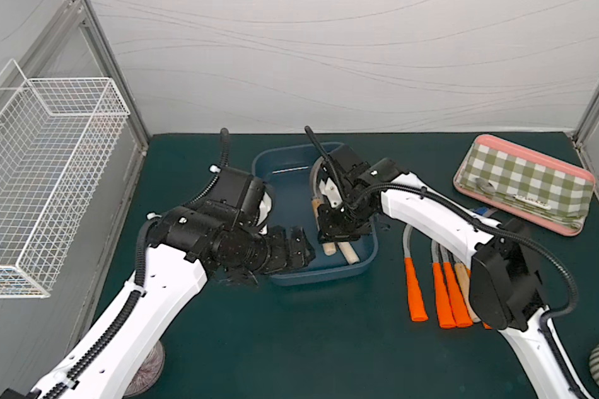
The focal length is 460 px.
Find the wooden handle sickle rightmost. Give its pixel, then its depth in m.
(349, 253), 0.993 m
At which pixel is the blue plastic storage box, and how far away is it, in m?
(285, 169), 1.135 m
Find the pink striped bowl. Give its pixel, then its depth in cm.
(150, 372), 83.3 cm
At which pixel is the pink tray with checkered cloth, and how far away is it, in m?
(545, 190), 1.120 m
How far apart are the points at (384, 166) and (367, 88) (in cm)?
45.3
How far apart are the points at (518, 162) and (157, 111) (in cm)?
93.9
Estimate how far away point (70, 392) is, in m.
0.405
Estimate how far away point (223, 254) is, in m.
0.544
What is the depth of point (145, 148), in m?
1.240
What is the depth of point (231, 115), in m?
1.213
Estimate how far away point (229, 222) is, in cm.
58.3
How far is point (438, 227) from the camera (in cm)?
64.5
